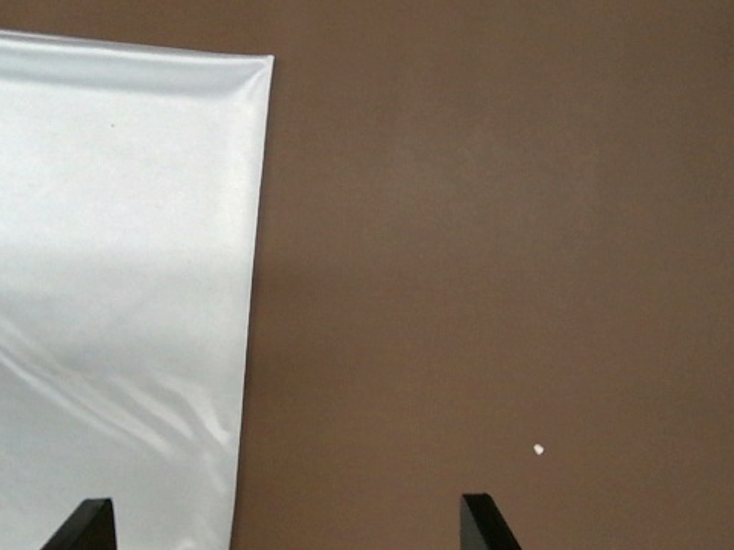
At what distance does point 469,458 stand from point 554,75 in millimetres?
380

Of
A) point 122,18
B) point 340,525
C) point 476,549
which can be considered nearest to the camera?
point 476,549

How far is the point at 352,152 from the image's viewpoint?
56.3 cm

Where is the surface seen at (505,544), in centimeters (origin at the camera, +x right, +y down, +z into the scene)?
(2.9, 5.6, 12.3)

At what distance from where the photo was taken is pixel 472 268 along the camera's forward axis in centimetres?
57.7

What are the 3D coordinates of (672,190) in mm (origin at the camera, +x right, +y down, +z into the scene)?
(289, -80, 576)

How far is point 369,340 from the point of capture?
579mm

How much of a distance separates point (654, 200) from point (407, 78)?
0.861 ft

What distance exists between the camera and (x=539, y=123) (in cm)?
56.7

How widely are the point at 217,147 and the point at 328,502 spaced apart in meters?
0.371

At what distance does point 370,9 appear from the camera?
21.76 inches

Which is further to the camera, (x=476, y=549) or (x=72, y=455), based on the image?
(x=72, y=455)

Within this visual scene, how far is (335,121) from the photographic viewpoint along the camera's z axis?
56.0 cm

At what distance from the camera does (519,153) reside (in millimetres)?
568

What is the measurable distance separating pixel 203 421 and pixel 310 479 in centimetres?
12.3

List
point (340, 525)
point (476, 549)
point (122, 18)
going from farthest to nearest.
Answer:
point (340, 525)
point (122, 18)
point (476, 549)

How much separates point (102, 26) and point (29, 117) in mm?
112

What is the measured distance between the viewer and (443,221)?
0.572 m

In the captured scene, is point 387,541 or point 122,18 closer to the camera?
point 122,18

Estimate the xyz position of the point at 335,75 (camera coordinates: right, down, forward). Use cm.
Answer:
(-3.0, -18.8, 55.6)

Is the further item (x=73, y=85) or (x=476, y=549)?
(x=73, y=85)

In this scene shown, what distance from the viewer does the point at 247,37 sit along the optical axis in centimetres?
55.0

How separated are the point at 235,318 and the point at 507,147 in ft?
1.011
